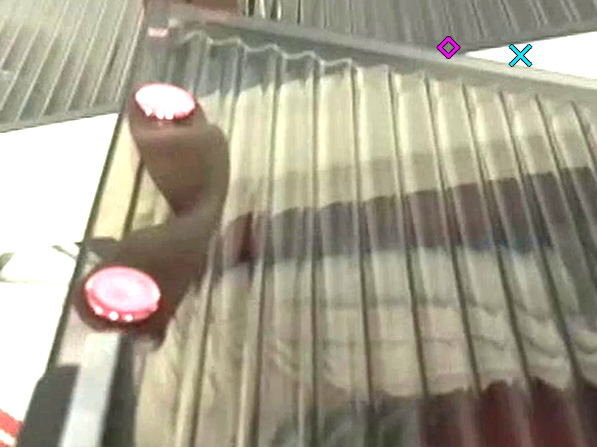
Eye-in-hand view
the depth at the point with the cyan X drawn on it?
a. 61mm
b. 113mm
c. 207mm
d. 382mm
d.
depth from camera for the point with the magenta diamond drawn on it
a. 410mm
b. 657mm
a.
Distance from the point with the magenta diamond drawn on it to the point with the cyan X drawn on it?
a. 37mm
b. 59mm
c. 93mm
a.
